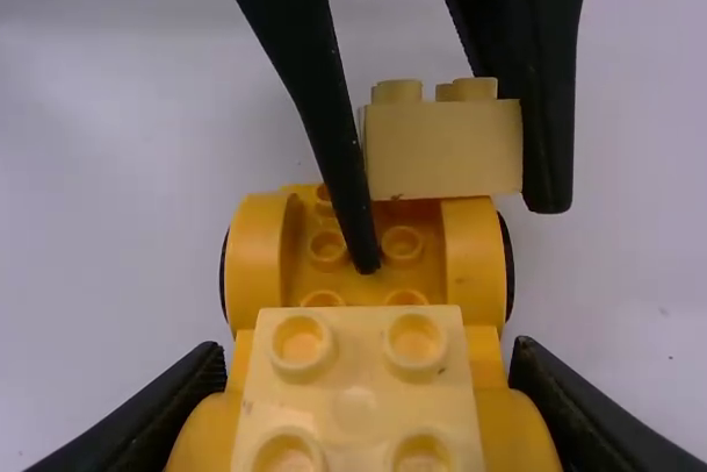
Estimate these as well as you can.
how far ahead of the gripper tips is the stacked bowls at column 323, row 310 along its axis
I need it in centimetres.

I don't see any stacked bowls in this image.

Should the TCP slide left or right to align with the pale yellow block at column 442, row 150?

Hmm, right.

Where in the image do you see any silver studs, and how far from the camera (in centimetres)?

No silver studs in view, so I can't say.

Any open studs in view? Return a boolean.

True

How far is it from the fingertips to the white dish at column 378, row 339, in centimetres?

There isn't a white dish in this view.

